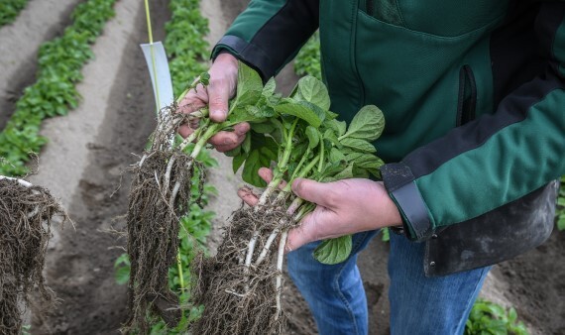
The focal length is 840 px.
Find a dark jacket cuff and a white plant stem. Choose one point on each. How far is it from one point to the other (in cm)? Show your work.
Dark jacket cuff: at (407, 200), depth: about 87.9 cm
White plant stem: at (256, 232), depth: about 94.0 cm
Offset across the image: about 16.5 cm
Depth offset = 94.0 - 87.9 = 6.1 cm
Straight-line distance = sqrt(offset across the image^2 + depth offset^2) = sqrt(16.5^2 + 6.1^2) = 17.6 cm
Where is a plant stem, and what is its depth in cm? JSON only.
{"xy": [280, 271], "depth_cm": 93.8}
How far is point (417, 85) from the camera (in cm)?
96.8
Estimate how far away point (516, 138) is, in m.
0.874
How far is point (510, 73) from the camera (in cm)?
93.7
